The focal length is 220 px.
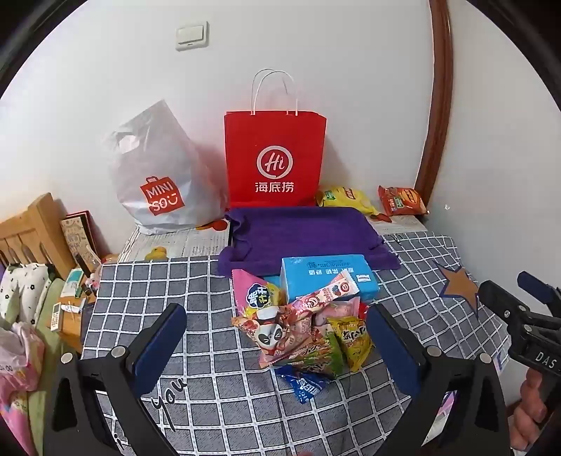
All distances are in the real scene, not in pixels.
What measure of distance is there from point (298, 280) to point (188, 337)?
0.650 feet

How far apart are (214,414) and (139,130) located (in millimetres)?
480

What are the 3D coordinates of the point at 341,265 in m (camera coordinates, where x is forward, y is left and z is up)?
(0.355, -0.110, -0.038)

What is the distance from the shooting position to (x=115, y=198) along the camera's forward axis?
0.574 meters

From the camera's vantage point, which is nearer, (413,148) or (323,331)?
(323,331)

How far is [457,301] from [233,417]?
0.492m

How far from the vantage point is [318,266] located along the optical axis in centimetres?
35.2

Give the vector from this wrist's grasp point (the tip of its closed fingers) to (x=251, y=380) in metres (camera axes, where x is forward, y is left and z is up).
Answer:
(0.119, 0.033, -0.151)

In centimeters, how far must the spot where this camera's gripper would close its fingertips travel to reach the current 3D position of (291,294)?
18.8

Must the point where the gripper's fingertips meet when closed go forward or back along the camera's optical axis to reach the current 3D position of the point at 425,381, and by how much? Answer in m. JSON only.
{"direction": "back", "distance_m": 0.082}

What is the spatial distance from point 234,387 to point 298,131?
0.498 m

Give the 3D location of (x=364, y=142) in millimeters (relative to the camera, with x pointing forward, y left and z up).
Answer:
(589, -278, 321)

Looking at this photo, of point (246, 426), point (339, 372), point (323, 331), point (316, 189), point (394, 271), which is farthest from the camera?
point (316, 189)

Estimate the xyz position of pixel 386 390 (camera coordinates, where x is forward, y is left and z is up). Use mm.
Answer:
(233, -163, -216)

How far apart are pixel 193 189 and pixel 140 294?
0.833 ft

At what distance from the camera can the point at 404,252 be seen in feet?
1.554

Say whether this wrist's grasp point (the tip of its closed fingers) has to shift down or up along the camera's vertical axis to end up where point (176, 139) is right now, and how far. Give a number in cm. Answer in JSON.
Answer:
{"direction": "up", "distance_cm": 25.0}

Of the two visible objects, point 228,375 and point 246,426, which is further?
point 228,375

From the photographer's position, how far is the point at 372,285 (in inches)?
12.88

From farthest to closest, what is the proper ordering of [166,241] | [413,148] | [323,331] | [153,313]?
[413,148], [166,241], [153,313], [323,331]

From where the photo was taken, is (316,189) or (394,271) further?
(316,189)

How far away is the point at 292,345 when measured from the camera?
0.250 m

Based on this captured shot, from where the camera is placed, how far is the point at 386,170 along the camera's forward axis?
25.88 inches

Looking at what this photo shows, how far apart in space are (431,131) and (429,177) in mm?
182

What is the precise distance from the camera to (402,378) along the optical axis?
0.061 m

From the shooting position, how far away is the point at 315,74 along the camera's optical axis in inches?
17.59

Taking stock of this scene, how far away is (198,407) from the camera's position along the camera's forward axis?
0.212 metres
